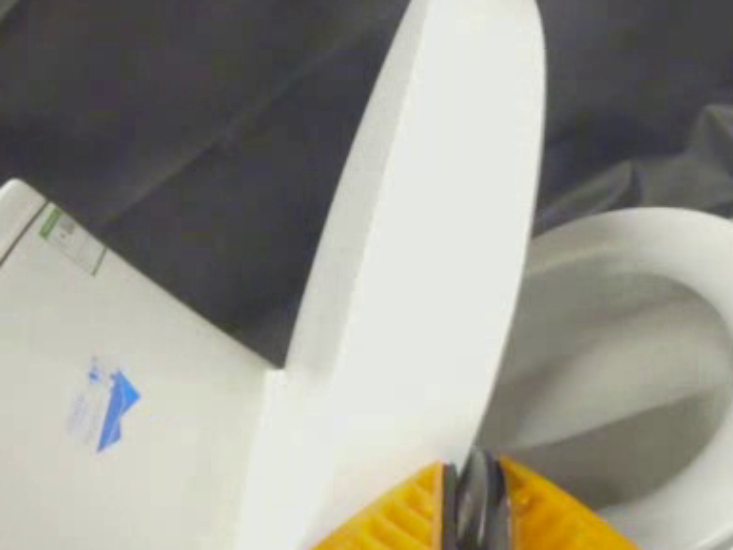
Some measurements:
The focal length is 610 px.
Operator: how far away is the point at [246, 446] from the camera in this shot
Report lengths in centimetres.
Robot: 56.6 cm.
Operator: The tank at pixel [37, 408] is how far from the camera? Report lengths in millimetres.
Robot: 396 mm.
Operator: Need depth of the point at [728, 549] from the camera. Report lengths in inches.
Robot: 10.5 in.
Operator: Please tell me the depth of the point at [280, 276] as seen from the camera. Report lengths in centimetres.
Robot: 121.5 cm.
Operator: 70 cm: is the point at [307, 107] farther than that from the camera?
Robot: Yes.
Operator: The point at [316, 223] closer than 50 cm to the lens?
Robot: No.
